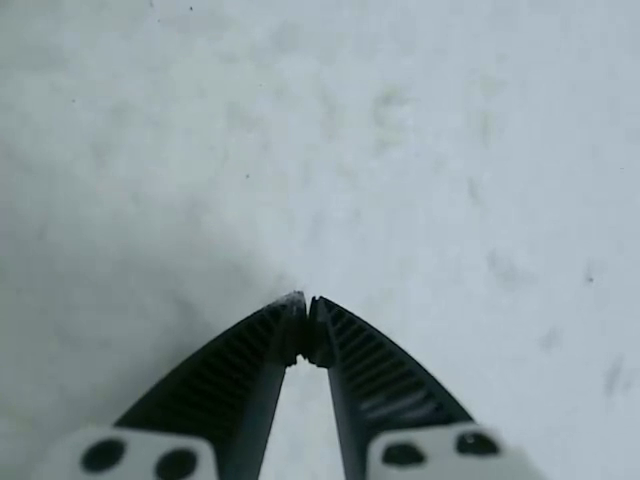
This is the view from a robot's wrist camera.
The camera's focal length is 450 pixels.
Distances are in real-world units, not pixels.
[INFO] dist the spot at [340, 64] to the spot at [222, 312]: 96mm
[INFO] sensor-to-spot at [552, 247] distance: 186mm
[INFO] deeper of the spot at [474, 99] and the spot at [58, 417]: the spot at [474, 99]
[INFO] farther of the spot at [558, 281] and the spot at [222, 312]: the spot at [558, 281]
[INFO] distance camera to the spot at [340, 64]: 163mm
